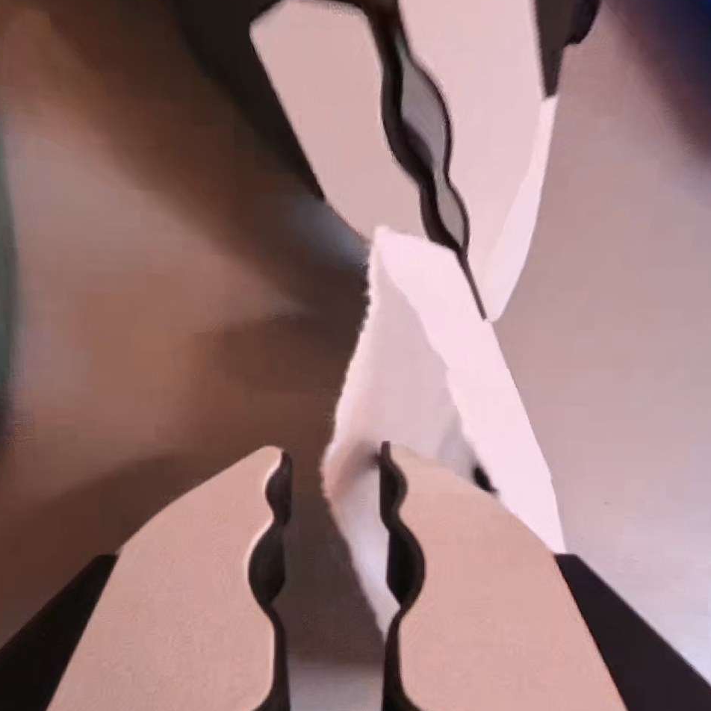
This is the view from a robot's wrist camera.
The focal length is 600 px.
The surface at 564,291 or the surface at 374,632: which one is farther away from the camera? Answer: the surface at 564,291
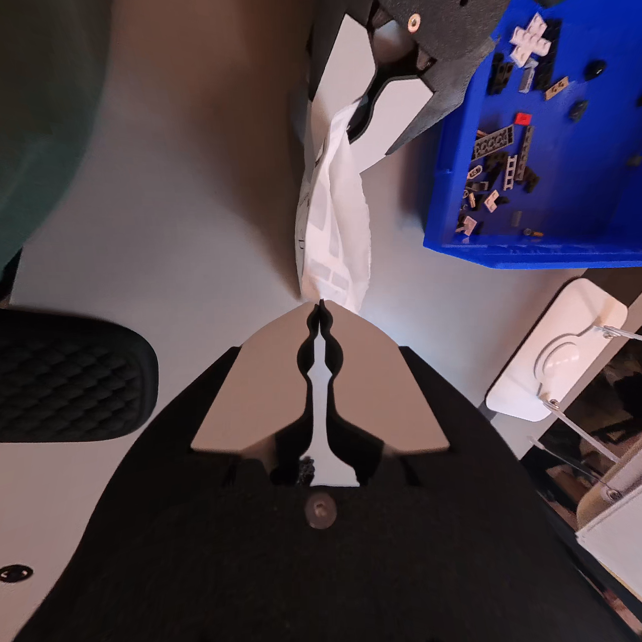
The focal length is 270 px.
The surface at 82,39 or the surface at 145,246: which one is farther away from the camera? Answer: the surface at 145,246
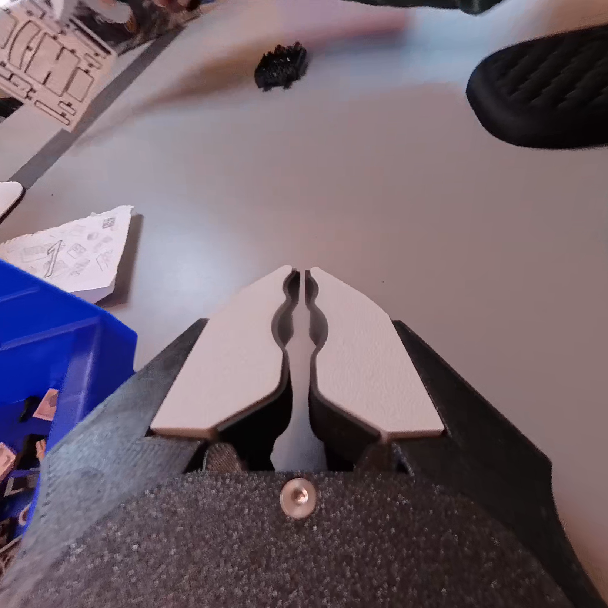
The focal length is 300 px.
The surface at 0,271 or the surface at 26,452: which one is farther away from the camera? Answer: the surface at 26,452
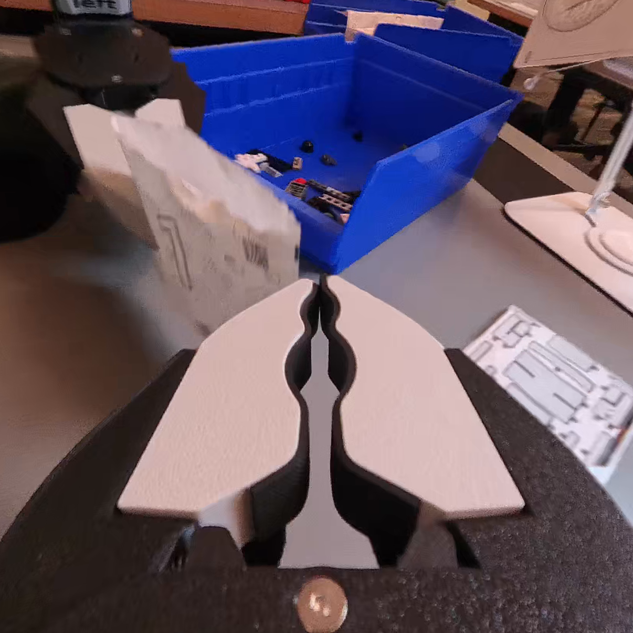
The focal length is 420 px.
The surface at 611,482 or the surface at 399,96: which one is farther away from the camera? Answer: the surface at 399,96
